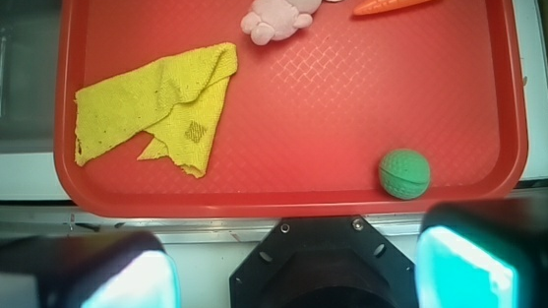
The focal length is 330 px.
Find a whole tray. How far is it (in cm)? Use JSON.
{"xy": [295, 202], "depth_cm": 26.1}
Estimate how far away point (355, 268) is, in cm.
22.9
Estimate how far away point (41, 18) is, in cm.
29.2
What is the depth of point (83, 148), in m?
0.270
